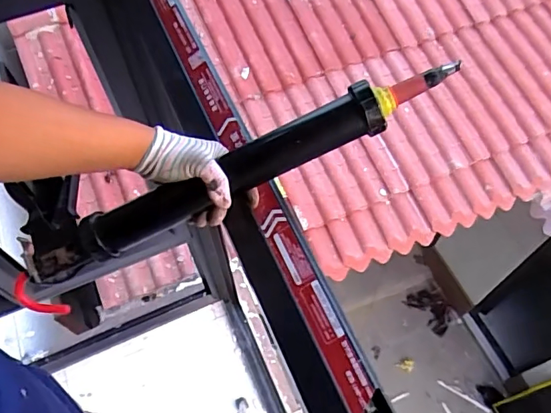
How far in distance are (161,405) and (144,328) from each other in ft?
1.287

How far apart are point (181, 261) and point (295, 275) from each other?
234.9 centimetres

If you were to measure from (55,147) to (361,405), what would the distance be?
0.399m

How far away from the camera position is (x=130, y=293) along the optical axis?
9.115 feet

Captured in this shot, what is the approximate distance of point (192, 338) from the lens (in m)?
2.587

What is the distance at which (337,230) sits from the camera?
116.99 inches

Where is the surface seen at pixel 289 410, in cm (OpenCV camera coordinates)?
(6.8, 99.0, 237.7)

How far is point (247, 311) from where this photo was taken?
268.2 cm

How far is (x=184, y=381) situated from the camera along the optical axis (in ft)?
8.187

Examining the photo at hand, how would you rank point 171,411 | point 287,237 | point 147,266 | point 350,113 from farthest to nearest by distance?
point 147,266 > point 171,411 > point 287,237 > point 350,113

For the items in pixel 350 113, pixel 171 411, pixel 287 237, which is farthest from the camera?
pixel 171 411

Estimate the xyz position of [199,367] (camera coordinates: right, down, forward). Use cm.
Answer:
(-39.3, 82.9, 252.7)

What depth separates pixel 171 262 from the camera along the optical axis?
2826 millimetres

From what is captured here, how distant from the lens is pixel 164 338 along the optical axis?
2.594 meters

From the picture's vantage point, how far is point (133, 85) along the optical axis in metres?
1.143

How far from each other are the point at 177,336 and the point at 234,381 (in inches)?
14.97

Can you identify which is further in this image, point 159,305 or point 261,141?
point 159,305

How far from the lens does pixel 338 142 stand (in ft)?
1.852

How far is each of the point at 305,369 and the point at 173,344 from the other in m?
2.186

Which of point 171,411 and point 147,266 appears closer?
point 171,411

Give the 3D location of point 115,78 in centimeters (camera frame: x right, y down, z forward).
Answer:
(-37.8, -30.1, 114.8)

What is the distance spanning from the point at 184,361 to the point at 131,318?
375mm

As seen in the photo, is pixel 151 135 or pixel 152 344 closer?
pixel 151 135
